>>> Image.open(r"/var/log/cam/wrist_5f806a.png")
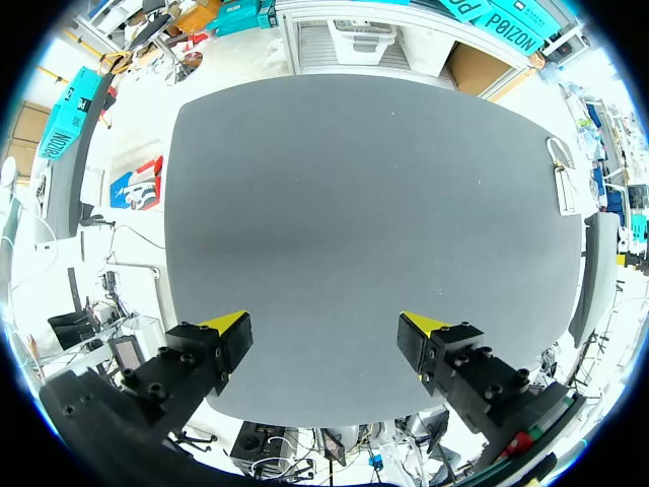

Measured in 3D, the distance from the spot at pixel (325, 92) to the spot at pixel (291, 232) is 25.2 centimeters.
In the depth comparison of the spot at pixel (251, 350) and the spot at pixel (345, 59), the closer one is the spot at pixel (251, 350).
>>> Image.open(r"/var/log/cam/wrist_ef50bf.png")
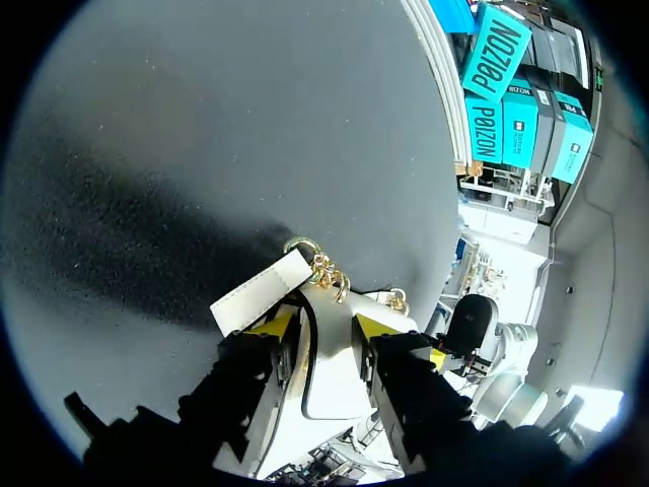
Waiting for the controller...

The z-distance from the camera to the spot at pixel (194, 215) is 8.1 centimeters.
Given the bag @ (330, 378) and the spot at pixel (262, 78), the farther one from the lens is the bag @ (330, 378).
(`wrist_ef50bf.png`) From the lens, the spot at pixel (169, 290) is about 7.8 centimeters away.
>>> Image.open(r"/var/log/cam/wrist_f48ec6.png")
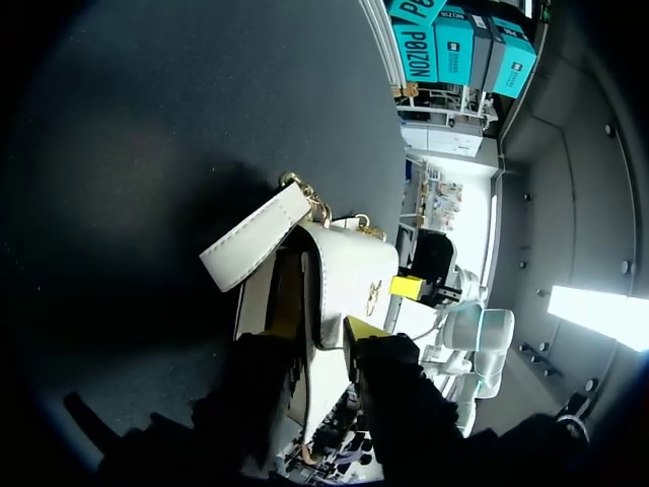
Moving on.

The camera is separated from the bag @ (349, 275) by 13.0 centimeters.
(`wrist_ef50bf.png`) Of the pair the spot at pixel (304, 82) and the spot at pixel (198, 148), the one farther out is the spot at pixel (304, 82).
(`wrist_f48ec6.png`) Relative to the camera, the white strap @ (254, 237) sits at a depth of 8.3 centimeters.
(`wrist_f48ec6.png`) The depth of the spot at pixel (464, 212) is 406.1 centimeters.
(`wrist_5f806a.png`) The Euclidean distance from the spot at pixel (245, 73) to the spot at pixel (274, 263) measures 140.7 centimeters.
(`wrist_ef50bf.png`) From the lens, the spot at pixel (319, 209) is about 13.6 centimeters away.
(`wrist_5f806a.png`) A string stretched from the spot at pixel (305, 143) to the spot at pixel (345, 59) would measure 97.5 centimeters.
